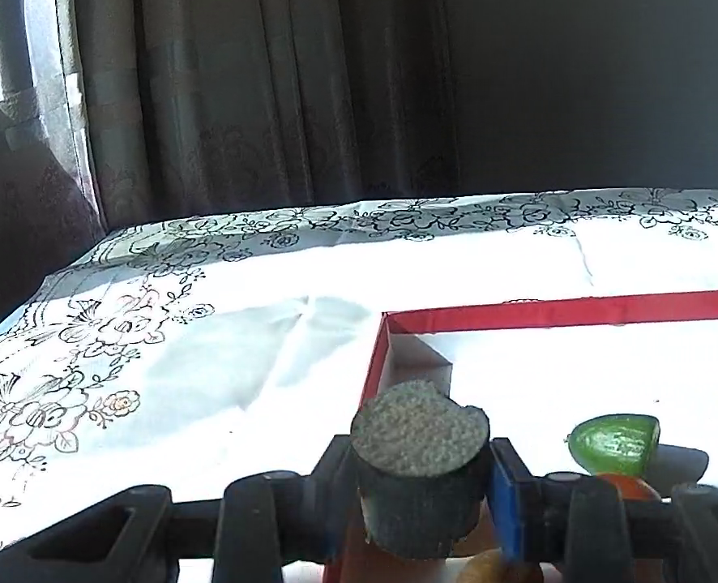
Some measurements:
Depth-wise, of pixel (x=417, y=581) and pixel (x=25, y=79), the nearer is pixel (x=417, y=581).
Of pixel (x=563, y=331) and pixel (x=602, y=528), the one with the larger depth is pixel (x=563, y=331).
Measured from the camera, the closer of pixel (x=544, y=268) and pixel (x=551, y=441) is pixel (x=551, y=441).
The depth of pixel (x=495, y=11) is 1134 millimeters.
